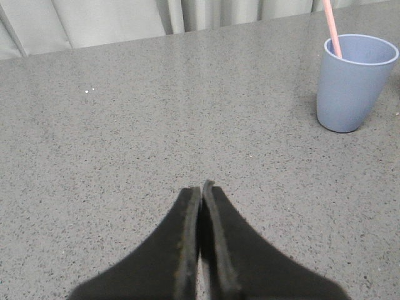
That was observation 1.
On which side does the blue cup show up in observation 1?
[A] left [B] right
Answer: [B] right
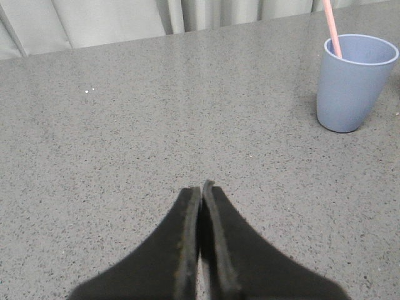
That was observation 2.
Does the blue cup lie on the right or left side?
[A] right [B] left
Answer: [A] right
